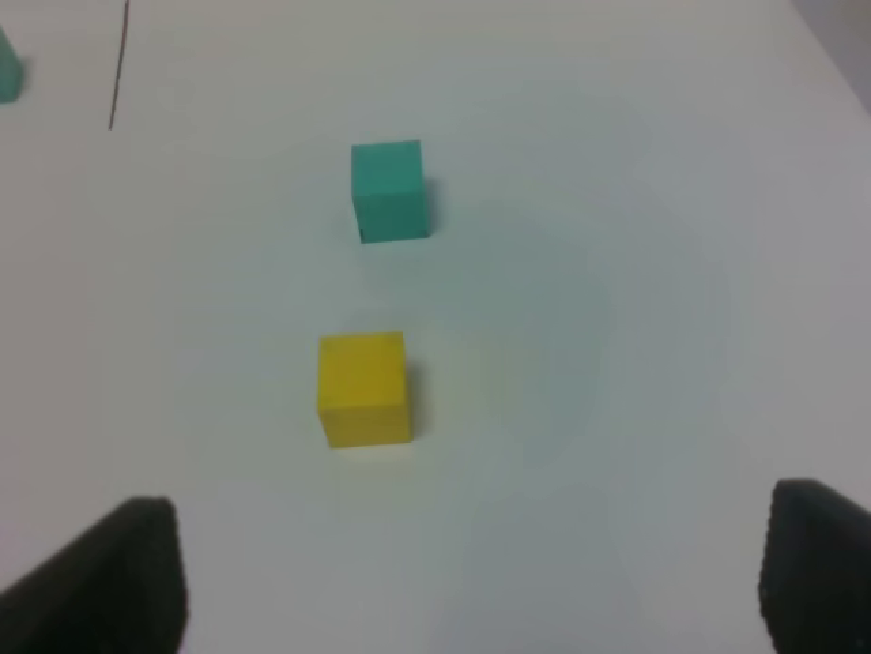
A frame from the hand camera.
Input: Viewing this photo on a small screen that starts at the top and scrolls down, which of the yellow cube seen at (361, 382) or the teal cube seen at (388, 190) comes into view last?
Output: The yellow cube.
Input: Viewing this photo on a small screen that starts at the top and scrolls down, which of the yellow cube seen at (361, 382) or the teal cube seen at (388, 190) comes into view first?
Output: The teal cube.
